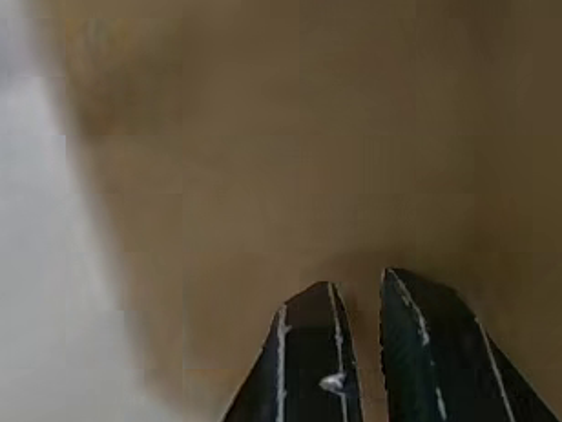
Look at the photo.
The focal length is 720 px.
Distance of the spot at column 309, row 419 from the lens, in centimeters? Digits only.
6.6

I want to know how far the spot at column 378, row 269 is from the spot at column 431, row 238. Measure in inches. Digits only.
0.3

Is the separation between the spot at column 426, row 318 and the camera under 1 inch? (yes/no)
No

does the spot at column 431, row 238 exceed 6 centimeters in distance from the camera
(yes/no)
Yes

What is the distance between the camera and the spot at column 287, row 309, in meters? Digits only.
0.082

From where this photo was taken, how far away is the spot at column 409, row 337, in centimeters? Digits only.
7.6

